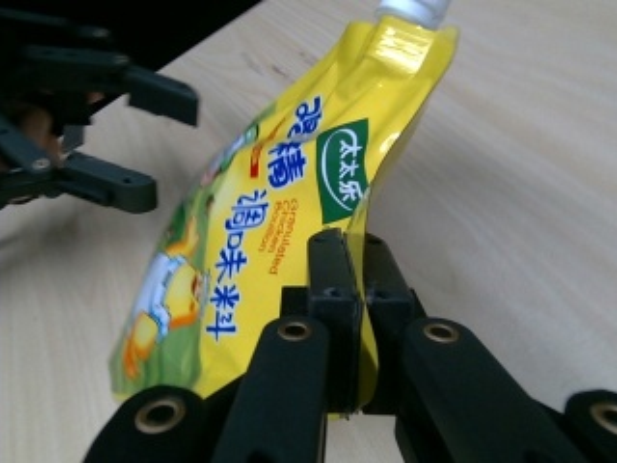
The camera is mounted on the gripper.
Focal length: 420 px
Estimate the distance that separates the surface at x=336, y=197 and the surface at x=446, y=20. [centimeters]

About 24.2 cm

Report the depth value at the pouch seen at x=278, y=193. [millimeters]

About 134 mm

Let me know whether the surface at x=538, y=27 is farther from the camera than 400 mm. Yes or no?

No

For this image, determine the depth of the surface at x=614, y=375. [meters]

About 0.149 m

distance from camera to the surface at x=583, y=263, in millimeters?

About 173 mm

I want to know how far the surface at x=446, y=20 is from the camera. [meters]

About 0.292 m

